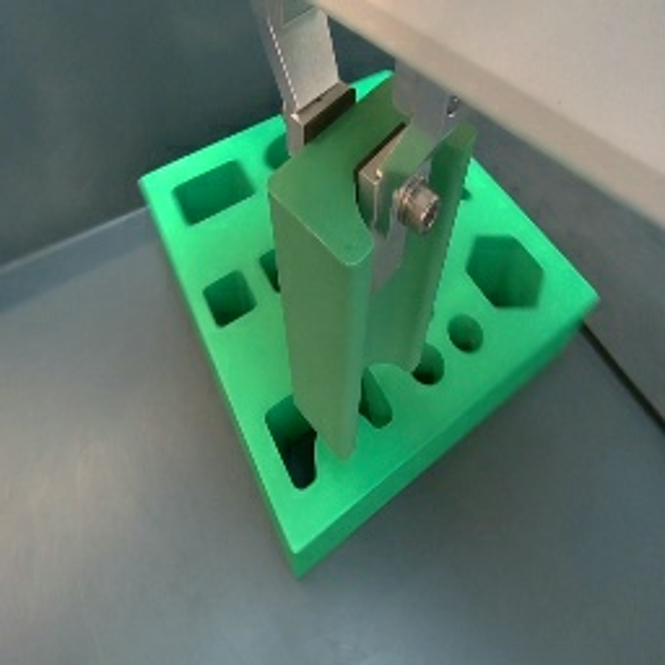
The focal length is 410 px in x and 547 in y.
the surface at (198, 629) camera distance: 8 inches
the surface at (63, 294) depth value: 12 inches
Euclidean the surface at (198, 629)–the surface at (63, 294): 8 inches
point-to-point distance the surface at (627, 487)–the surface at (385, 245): 10 inches
